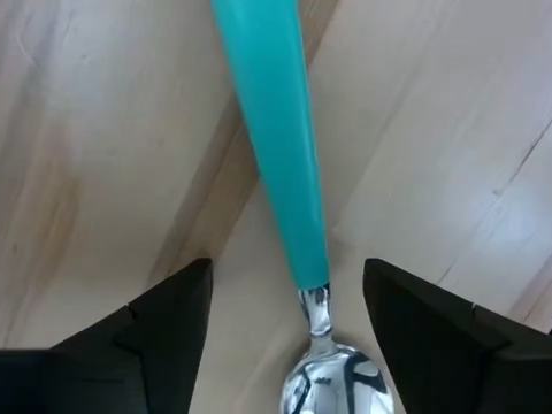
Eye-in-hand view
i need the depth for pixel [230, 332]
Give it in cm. 10.7
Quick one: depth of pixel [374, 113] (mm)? 95
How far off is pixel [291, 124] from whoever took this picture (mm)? 81
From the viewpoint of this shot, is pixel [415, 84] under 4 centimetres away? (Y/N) N
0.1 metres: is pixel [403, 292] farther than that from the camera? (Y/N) N
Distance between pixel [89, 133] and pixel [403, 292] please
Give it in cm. 8.0
